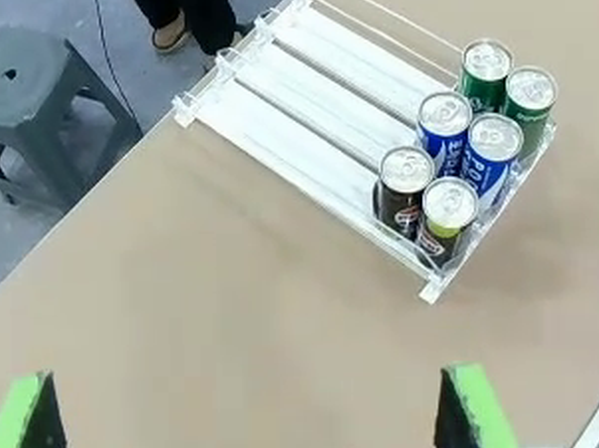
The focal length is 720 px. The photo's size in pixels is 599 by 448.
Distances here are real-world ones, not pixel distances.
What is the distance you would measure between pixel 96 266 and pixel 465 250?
0.403 m

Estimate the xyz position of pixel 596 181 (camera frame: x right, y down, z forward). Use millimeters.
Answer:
(342, -44, 774)

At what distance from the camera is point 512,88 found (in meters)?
0.665

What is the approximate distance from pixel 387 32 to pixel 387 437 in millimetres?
494

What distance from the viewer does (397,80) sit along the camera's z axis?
2.768 feet

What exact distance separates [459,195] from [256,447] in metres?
0.313

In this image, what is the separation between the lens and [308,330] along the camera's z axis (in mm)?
734

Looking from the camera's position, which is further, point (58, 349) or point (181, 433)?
point (58, 349)

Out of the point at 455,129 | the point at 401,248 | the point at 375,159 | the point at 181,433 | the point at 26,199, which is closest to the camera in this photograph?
the point at 455,129

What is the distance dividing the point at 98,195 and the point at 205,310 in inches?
7.75

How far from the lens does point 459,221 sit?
0.636 metres

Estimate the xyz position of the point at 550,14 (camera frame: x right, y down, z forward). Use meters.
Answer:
(0.334, -0.268, 0.872)

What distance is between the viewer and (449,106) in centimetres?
66.6

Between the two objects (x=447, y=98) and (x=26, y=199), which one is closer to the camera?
(x=447, y=98)

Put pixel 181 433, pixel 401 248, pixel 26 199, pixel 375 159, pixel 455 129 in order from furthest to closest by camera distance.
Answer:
1. pixel 26 199
2. pixel 375 159
3. pixel 401 248
4. pixel 181 433
5. pixel 455 129

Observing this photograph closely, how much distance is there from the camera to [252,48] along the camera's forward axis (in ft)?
2.883

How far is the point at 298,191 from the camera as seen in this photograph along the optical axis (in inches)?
31.46

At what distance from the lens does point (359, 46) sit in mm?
868

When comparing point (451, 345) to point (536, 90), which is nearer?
point (536, 90)

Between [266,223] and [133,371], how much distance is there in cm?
21.7

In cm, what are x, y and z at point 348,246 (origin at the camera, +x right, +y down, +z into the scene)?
(5.2, 2.5, 76.7)

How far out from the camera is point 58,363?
73.7 cm

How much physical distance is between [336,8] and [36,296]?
521 millimetres
